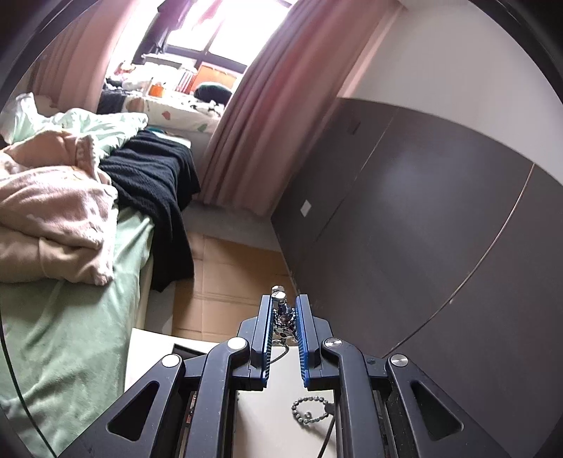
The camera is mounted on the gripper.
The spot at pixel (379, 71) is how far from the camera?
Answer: 96.1 cm
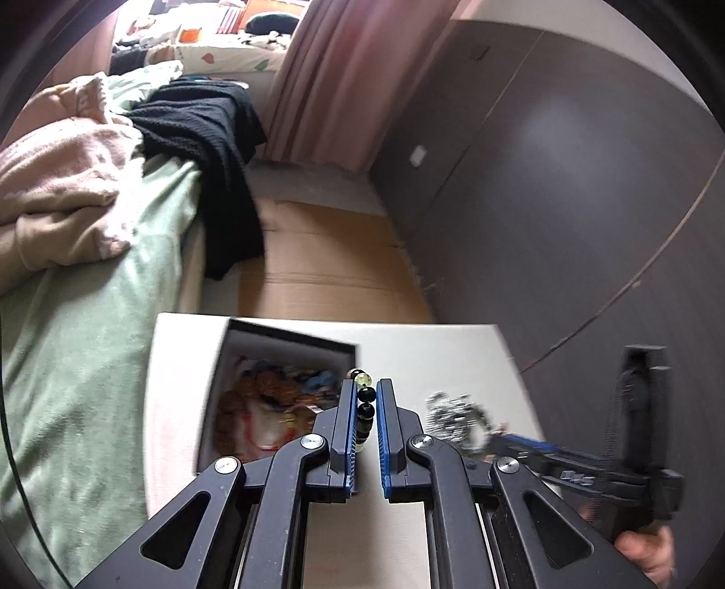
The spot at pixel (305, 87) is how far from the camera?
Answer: 95.6 cm
